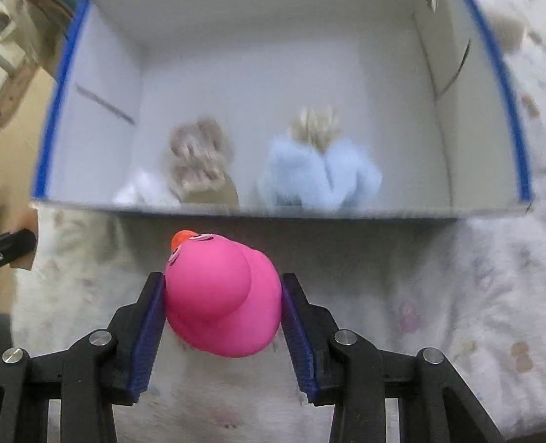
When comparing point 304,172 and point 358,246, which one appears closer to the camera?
point 304,172

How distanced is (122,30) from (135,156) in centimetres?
15.7

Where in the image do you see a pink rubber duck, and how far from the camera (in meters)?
(220, 297), 0.092 meters

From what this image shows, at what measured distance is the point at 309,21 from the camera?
10.62 inches

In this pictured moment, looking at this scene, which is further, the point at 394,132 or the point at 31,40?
the point at 31,40

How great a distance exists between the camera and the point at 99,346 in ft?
0.217

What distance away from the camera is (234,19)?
0.276m

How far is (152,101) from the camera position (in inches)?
12.03

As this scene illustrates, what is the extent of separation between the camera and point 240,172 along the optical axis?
27.1 centimetres

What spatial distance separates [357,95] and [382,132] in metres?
0.042

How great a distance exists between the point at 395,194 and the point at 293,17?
0.697 ft

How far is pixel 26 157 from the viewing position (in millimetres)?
1165

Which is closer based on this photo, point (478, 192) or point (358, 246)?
point (478, 192)

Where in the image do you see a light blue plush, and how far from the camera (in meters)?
[324,174], 0.174 meters

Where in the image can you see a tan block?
(508, 32)

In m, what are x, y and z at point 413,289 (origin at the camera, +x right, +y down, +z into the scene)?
(0.111, 0.053, 0.214)

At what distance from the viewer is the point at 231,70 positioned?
28.5 centimetres

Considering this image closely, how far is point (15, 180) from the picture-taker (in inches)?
44.53

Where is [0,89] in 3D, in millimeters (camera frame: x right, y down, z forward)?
(-2309, -1146, 1612)

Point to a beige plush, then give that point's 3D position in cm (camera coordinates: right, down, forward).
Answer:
(199, 155), at (-6.2, -5.6, 24.6)

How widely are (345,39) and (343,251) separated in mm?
208
